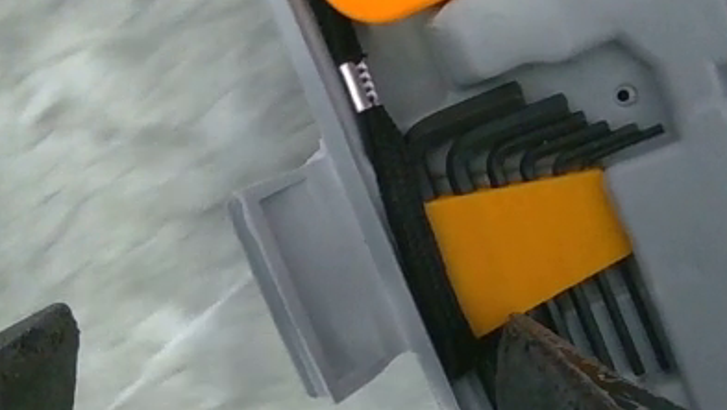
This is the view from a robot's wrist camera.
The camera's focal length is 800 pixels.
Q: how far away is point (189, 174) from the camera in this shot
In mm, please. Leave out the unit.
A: 182
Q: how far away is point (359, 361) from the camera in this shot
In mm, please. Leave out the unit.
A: 144
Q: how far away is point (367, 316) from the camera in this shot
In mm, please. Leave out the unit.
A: 143
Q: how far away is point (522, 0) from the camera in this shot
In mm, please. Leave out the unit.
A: 120
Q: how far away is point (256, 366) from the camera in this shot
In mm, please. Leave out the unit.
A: 189
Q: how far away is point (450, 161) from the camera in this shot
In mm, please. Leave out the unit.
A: 134
